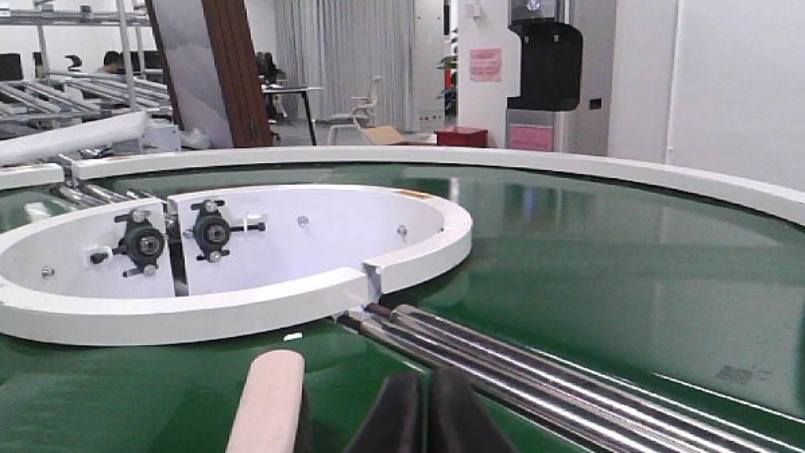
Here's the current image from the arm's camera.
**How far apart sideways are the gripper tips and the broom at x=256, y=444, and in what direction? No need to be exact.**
9 centimeters left

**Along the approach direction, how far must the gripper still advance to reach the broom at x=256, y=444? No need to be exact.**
20 centimeters

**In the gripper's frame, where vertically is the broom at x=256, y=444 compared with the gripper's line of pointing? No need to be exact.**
16 centimeters down

